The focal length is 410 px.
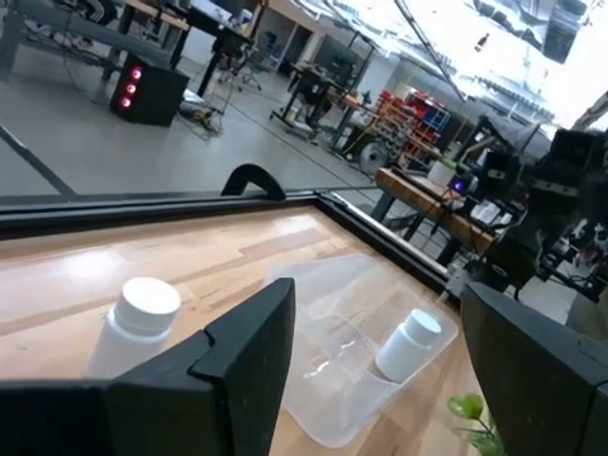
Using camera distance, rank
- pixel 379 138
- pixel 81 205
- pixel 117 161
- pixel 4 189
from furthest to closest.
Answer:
pixel 379 138 > pixel 117 161 > pixel 4 189 > pixel 81 205

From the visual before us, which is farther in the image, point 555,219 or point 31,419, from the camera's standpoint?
point 555,219

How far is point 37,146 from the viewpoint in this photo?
7.918ft

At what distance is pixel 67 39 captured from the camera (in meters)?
3.520

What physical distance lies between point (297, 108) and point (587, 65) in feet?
10.027

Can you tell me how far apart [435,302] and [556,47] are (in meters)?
4.279

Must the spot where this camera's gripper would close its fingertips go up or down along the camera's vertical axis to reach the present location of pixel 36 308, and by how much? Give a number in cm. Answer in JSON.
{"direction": "down", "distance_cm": 3.8}

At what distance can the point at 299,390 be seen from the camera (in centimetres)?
35.7

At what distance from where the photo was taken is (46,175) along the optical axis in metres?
2.198

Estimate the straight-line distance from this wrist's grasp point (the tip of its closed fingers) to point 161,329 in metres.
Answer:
0.198

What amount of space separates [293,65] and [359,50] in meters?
0.788

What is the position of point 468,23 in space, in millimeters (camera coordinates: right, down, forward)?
(1698, -2122, 4087)

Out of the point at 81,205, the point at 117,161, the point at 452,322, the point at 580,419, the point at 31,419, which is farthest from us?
the point at 117,161

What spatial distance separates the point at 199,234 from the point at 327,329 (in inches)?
7.65

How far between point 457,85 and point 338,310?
175.94 inches

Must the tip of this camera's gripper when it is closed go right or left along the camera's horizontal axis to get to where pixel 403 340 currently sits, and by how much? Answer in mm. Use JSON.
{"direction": "right", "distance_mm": 66}

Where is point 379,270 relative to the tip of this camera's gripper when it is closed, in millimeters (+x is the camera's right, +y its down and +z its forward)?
(109, 53, 591)

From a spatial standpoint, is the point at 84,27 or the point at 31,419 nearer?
the point at 31,419

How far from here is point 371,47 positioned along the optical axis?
14.894ft

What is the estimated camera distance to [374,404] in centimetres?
38.2

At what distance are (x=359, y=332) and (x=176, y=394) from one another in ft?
1.506

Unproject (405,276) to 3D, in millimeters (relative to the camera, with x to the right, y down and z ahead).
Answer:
(187, 89, 736)

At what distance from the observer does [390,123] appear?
14.414ft

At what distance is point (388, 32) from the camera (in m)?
4.432

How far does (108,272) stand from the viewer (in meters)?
0.381

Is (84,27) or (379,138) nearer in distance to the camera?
(84,27)

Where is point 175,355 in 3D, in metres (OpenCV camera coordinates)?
(-0.020, 0.020, 0.068)
